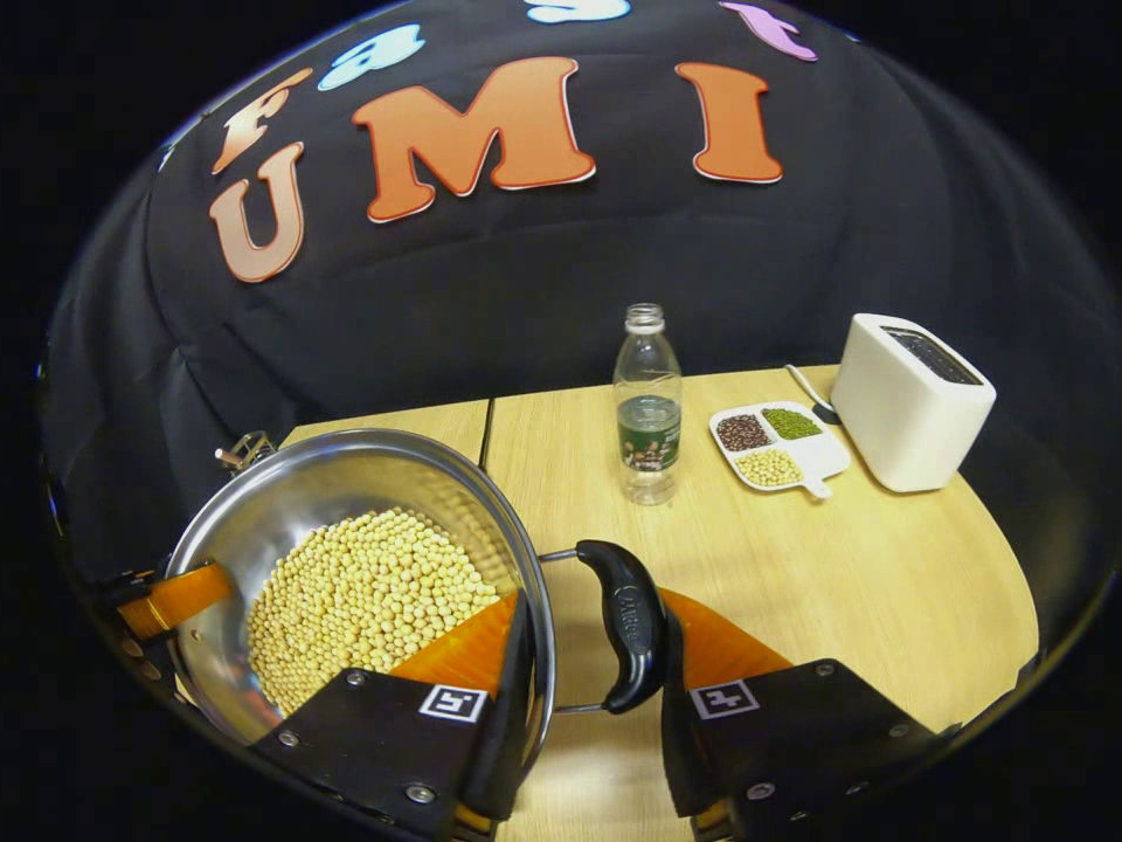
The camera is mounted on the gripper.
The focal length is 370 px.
**Question:** Does the small bottle at pixel [645, 375] measure wider than 12 centimeters across? Answer yes or no.
**Answer:** no

